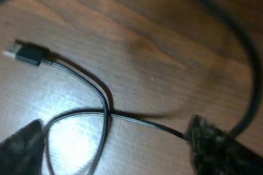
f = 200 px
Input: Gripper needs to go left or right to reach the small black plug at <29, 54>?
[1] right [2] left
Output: [2] left
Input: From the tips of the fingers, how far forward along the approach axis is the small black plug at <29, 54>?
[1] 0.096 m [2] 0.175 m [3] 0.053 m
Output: [1] 0.096 m
